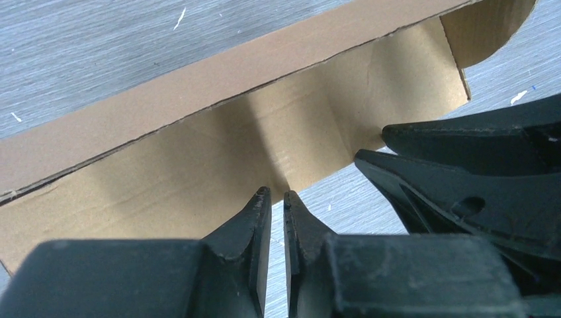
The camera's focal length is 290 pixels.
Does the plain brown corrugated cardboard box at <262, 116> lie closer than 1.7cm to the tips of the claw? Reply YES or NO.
NO
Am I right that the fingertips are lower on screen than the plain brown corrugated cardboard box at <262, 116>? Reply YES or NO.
YES
